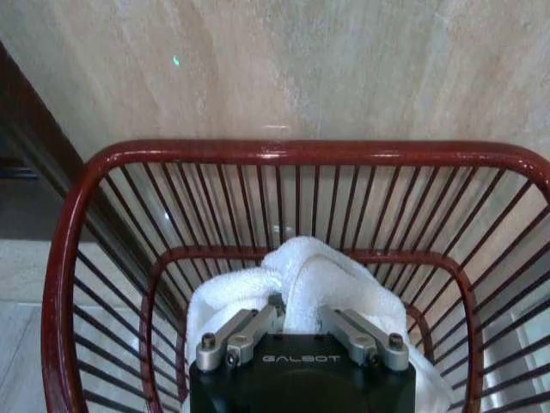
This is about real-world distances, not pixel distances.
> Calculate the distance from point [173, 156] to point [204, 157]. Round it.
1 inch
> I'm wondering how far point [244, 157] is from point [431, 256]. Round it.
9 inches
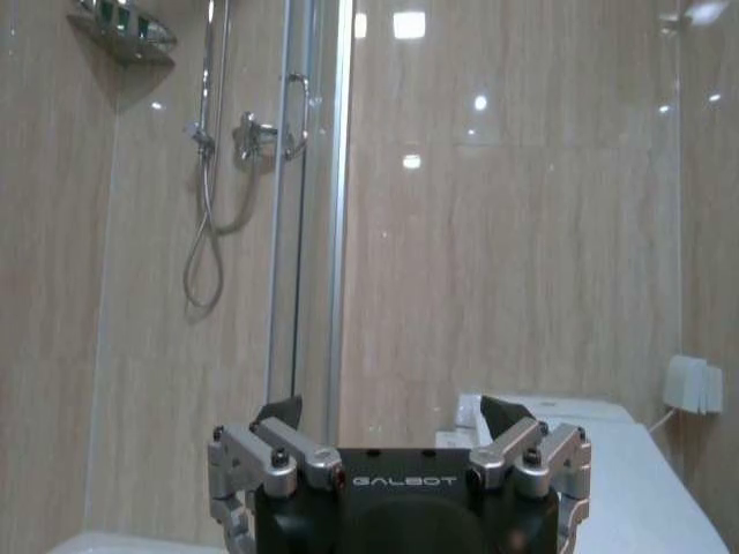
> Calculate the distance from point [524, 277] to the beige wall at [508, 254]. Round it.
3 inches
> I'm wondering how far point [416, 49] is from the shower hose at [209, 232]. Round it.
34 inches
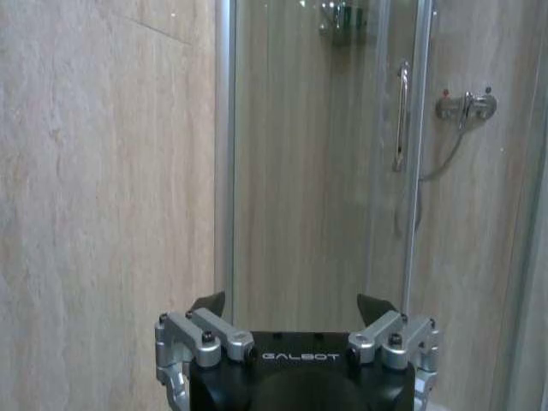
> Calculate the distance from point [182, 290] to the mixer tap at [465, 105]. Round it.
45 inches
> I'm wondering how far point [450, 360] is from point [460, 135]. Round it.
28 inches
